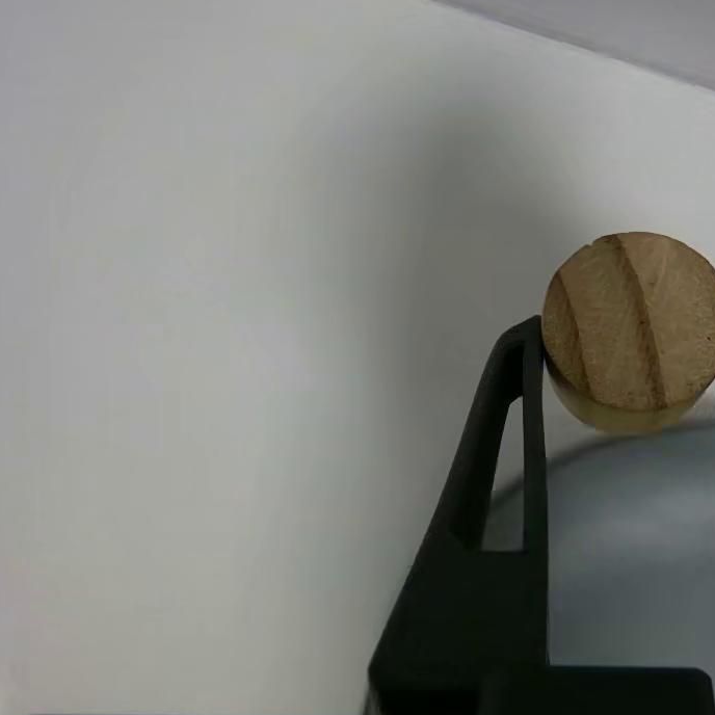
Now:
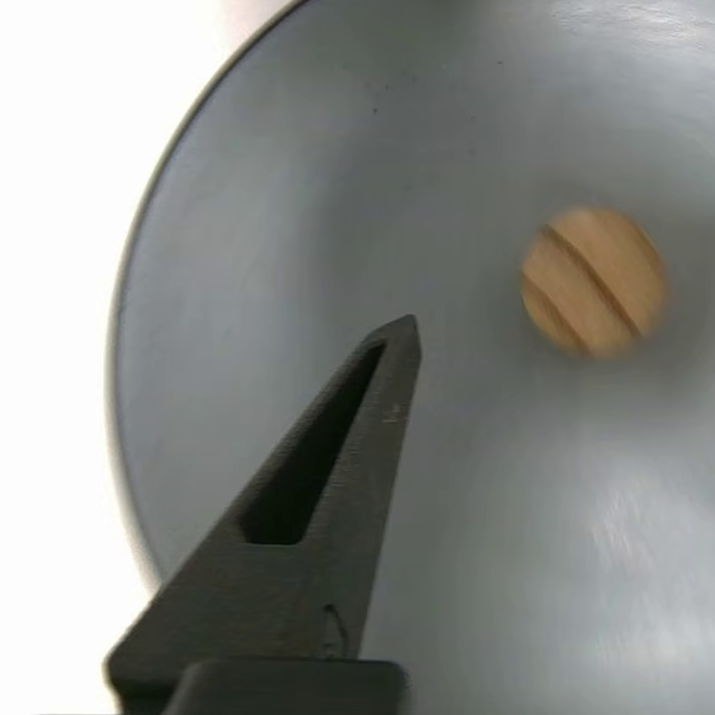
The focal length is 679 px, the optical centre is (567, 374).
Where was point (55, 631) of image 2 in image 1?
out of view
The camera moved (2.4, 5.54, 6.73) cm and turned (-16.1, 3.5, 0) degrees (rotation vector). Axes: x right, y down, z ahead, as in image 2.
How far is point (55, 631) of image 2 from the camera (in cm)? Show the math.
Match in image 1: out of view, so can't triangulate
Depth ≈ 19.8 cm
